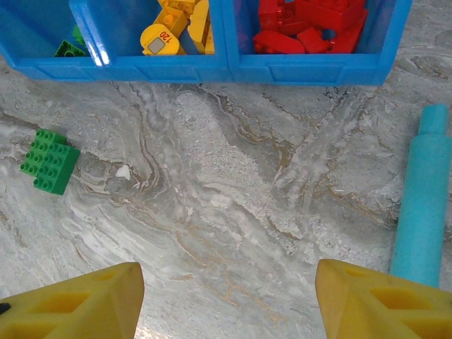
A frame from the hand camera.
Question: Guess the length of the green brick.
Answer: 6.2 cm.

Question: need width of the green brick
Answer: 3.7 cm.

Question: Estimate depth: the green brick.
Answer: 35.4 cm.

Question: camera to the teal stick distance pls
Answer: 23.2 cm.

